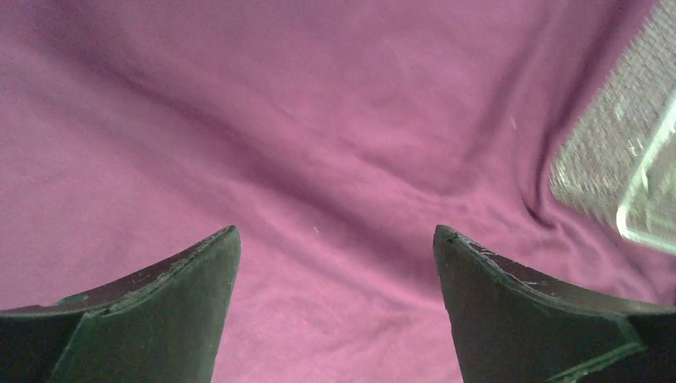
[request] Is it the case that the surface at 76,49 is closer to the camera than the surface at 362,73?
A) No
B) Yes
[reply] B
[request] please estimate depth for the surface at 348,136
A) 11.8 centimetres
B) 40.2 centimetres
C) 21.8 centimetres
[reply] C
[request] For the surface at 333,130 and the surface at 277,324, whose distance to the camera is larger?
A) the surface at 333,130
B) the surface at 277,324
[reply] B
[request] For the log: distance between the surface at 276,84 and the surface at 277,324?
A) 16.7 centimetres
B) 10.1 centimetres
[reply] A
